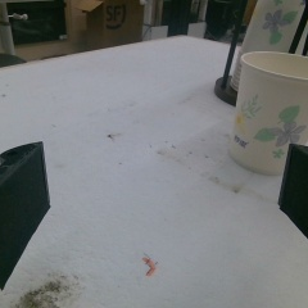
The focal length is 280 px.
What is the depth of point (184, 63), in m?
0.49
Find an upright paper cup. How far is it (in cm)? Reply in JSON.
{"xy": [281, 112], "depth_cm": 18.9}
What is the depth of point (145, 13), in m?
2.27
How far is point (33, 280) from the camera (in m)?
0.14
